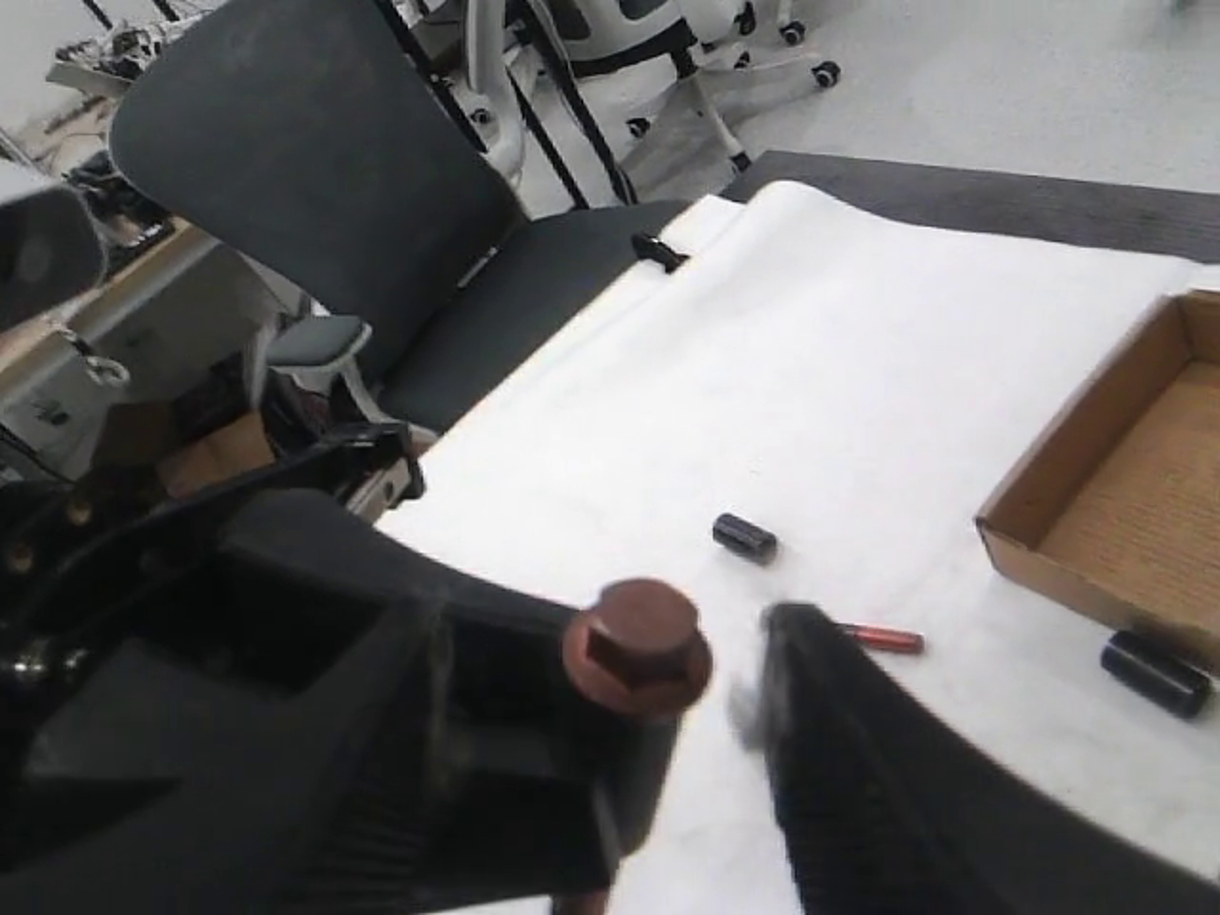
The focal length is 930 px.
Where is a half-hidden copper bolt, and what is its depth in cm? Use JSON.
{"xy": [637, 656], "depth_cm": 12.2}
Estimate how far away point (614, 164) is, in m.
2.320
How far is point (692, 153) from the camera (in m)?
2.593
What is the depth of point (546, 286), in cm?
152.1
